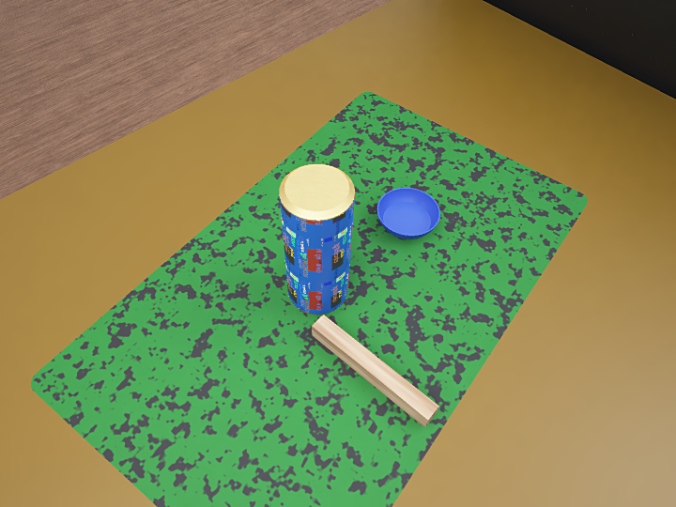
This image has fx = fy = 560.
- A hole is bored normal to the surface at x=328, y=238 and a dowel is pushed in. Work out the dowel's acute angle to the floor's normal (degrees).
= 90
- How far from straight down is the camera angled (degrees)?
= 36
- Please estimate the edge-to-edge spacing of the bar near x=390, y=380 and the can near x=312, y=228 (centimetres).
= 0.7
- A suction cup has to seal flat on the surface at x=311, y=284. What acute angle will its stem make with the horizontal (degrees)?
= 0
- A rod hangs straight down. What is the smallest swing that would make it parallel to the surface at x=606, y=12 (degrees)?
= 0
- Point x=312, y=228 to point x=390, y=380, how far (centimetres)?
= 13.7
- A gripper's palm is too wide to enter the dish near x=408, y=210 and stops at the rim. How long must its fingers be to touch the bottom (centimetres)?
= 1.3
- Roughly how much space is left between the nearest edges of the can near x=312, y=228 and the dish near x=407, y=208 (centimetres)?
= 6.1
